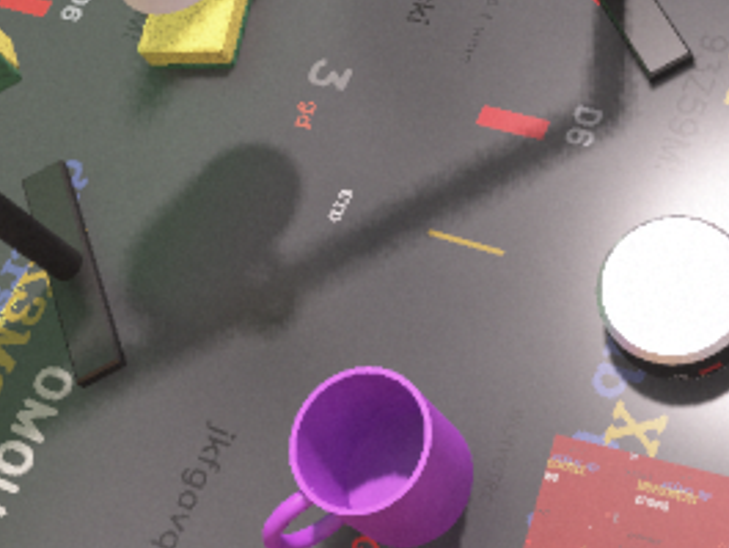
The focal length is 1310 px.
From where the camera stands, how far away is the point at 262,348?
800 millimetres

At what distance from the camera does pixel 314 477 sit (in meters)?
0.697

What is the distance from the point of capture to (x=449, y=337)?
76.2 cm

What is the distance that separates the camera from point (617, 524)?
66.0 cm

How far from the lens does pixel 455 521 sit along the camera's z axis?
2.362 ft
